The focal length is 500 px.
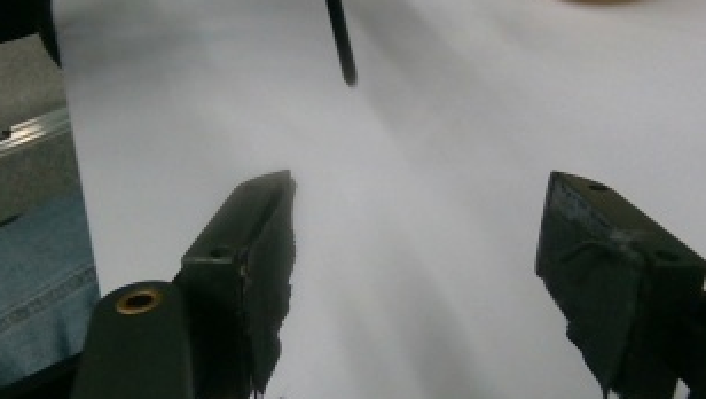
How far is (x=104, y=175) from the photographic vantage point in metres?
0.27

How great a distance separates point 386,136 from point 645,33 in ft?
0.50

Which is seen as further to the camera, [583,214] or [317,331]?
[317,331]

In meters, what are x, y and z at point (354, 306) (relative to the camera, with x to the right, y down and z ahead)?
(0.001, 0.042, 0.199)

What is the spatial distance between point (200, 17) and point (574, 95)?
242 mm

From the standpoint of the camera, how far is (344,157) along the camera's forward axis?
244 mm

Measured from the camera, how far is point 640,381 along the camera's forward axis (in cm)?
7.4

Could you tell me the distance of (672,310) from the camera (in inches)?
2.76

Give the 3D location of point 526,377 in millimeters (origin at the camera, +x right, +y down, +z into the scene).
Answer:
(61, 62, 173)

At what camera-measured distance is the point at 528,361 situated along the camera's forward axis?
17.6 cm

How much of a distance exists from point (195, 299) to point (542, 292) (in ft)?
0.50

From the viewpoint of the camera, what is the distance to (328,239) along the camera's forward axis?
21.9 cm

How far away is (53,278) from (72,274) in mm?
11

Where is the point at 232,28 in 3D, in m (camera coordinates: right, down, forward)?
(-0.077, -0.110, 0.321)

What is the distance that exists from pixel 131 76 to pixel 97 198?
0.303 feet

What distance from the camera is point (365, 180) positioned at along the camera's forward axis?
9.22 inches

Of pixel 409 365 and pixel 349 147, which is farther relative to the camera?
pixel 349 147

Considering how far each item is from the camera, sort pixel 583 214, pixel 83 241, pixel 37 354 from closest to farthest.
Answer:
pixel 583 214 < pixel 37 354 < pixel 83 241

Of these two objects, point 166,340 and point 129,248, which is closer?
point 166,340

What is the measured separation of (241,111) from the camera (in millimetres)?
275

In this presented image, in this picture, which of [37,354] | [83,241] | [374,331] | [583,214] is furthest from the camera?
[83,241]

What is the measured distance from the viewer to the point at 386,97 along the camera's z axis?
0.861 feet

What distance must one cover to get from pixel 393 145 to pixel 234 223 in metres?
0.17
